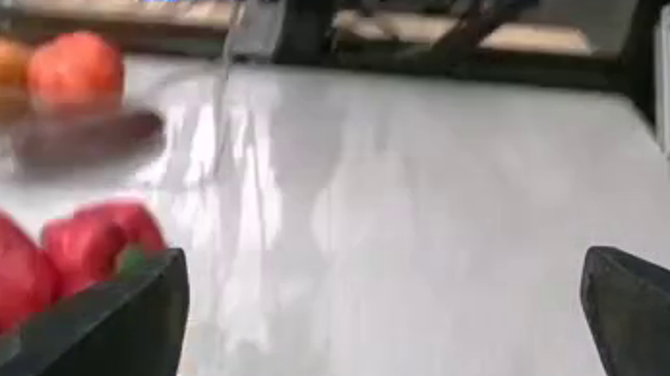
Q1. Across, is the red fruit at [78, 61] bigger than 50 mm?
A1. Yes

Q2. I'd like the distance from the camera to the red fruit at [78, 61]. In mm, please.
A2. 538

